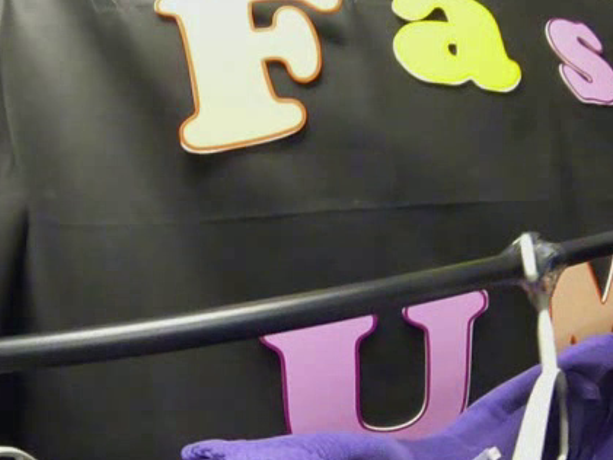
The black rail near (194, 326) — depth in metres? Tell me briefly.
Approximately 0.179 m.
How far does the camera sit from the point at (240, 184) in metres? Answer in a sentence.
The point at (240, 184) sits about 0.580 m away.
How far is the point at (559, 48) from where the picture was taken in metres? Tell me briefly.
Roughly 0.729 m from the viewpoint.
